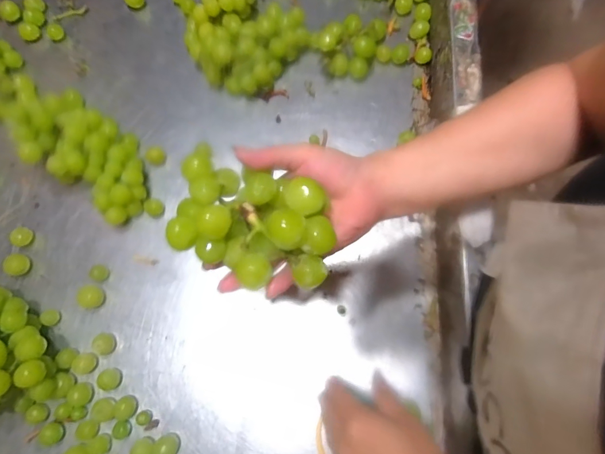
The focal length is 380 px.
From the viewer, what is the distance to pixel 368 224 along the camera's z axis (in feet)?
0.987

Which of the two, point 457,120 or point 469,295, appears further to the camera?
point 469,295

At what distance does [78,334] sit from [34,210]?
18.8 cm

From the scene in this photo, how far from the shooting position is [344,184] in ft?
0.973

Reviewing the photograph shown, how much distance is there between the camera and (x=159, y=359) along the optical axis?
45.8 centimetres

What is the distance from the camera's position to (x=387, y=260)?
0.474 meters

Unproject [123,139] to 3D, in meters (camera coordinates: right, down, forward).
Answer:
(-0.262, -0.129, 0.557)

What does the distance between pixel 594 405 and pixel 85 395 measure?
0.476 meters

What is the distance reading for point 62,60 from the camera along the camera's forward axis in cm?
56.8

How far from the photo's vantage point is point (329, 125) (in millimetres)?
537

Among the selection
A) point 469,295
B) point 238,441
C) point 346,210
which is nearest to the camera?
point 346,210

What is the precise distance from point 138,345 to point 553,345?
1.422 feet

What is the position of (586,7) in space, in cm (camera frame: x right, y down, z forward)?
(104.7, -80.9, 142.4)

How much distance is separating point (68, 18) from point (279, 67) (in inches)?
13.25

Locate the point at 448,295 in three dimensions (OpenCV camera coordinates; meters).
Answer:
(0.157, 0.073, 0.418)

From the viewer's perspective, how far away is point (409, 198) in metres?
0.304

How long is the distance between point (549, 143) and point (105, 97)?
57.0 cm

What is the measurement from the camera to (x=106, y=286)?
49.1 cm

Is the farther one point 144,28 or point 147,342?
point 144,28

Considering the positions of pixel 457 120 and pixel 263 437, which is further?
pixel 263 437

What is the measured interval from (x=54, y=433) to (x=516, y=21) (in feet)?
5.880

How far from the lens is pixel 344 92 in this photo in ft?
1.817

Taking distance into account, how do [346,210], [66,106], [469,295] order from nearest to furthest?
[346,210] → [469,295] → [66,106]
